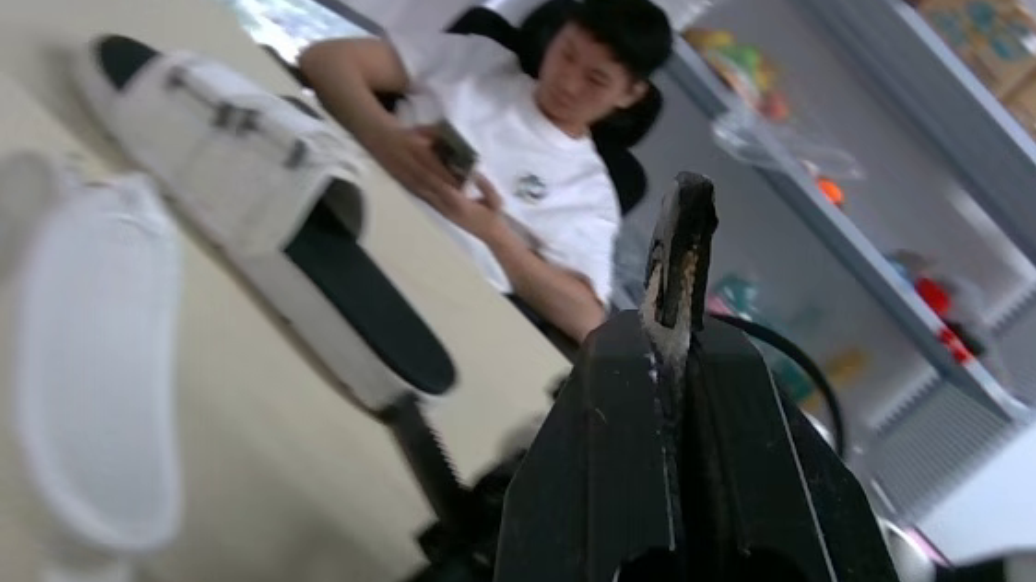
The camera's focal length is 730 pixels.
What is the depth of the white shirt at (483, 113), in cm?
123.3
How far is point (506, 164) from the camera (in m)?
1.175
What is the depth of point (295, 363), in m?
0.342
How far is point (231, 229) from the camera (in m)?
0.348
